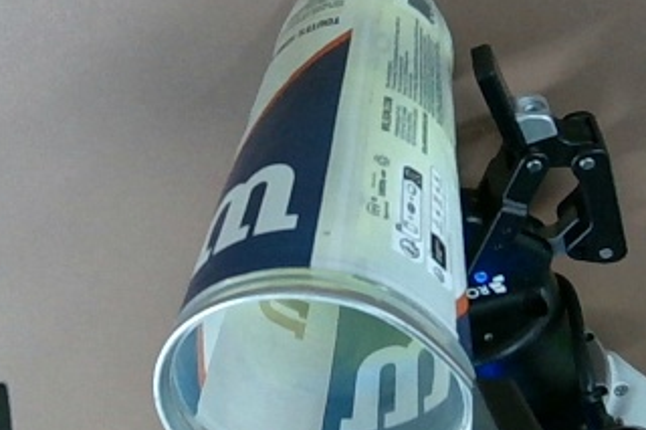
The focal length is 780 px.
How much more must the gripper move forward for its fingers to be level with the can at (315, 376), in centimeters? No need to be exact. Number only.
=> 6
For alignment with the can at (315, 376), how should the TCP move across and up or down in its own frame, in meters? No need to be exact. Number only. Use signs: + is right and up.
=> (0.02, -0.03)
